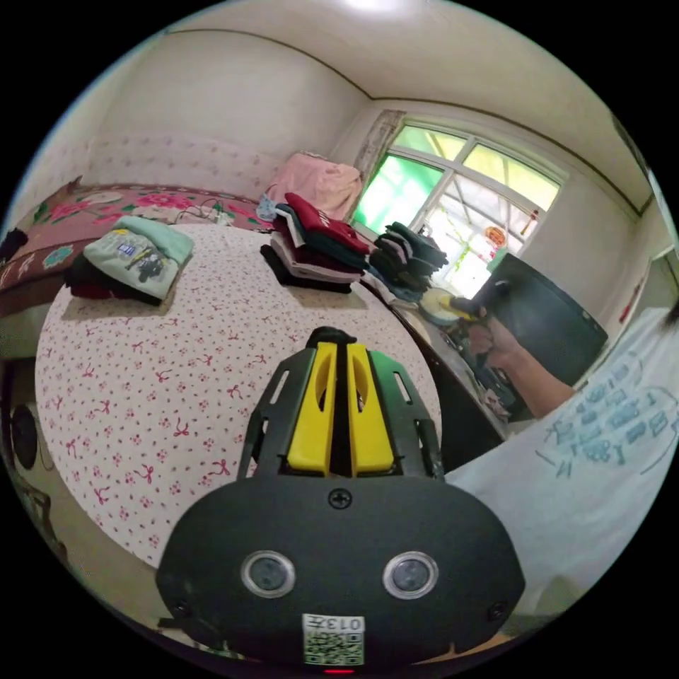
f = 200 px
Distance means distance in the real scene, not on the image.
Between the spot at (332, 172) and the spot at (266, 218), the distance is 0.921 metres.
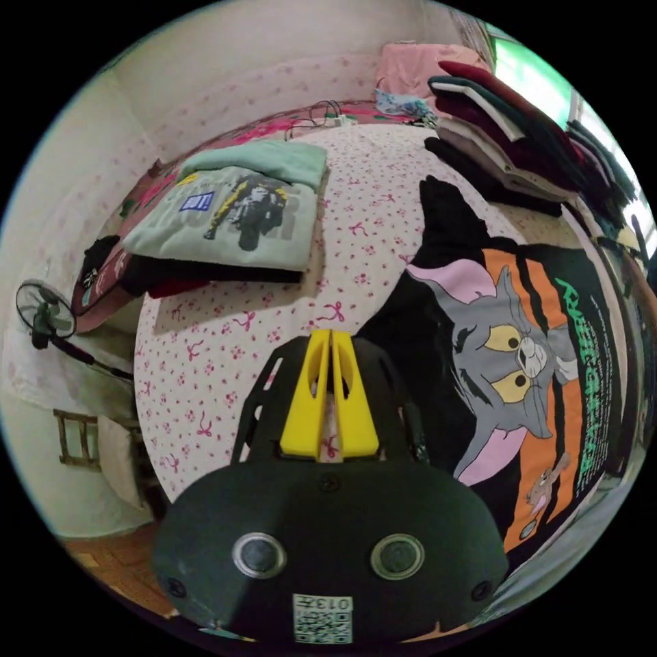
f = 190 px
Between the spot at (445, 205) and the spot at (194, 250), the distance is 0.410 metres.
